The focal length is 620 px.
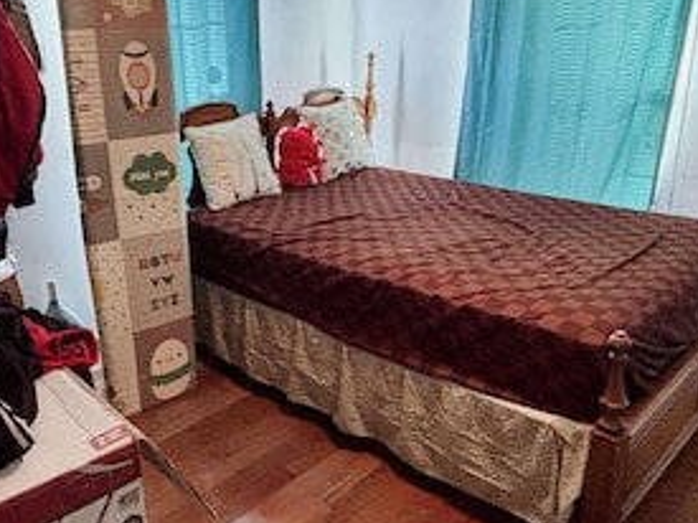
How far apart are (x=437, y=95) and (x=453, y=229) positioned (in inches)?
61.3

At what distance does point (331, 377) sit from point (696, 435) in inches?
54.0

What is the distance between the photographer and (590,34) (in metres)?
3.22

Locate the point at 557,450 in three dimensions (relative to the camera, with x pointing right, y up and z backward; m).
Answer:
(0.56, -0.53, -1.86)

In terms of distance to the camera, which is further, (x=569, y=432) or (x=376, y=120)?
(x=376, y=120)

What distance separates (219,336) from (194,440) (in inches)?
22.1

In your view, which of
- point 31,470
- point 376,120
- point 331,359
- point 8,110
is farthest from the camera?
point 376,120

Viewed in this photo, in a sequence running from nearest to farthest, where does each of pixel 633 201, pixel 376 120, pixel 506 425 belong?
pixel 506 425, pixel 633 201, pixel 376 120

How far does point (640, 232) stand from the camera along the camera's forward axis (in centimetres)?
259

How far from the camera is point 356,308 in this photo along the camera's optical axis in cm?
222

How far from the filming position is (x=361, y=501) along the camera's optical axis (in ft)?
6.95

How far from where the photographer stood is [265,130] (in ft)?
11.0

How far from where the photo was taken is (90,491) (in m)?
0.94

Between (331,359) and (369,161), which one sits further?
(369,161)

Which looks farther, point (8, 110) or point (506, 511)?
point (506, 511)

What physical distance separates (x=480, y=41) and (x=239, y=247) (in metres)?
1.90

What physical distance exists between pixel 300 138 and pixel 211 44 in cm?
70

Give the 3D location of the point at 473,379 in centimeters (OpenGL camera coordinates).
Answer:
(36, -36, -200)

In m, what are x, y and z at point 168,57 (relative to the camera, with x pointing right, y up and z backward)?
(-0.72, 0.80, -2.34)

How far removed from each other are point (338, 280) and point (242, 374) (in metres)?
0.87

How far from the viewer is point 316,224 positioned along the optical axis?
266 centimetres

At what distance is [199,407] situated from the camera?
258cm

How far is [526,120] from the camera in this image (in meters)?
3.48
